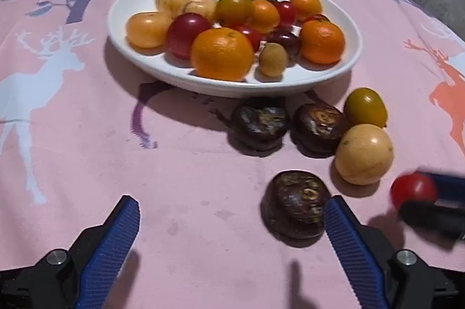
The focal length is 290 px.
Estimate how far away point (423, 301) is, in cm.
5.1
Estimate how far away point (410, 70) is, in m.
0.291
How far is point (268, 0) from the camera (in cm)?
30.2
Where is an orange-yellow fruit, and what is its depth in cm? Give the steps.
Pixel: (221, 52)
Edges: (191, 48), (253, 59)
Span in the image = √((253 − 191)² + (59 − 48)²) = 63 px
Actual span ≈ 4.6 cm
Distance = focal length × actual span ÷ span in the image = 290 × 4.6 ÷ 63 = 21.2 cm
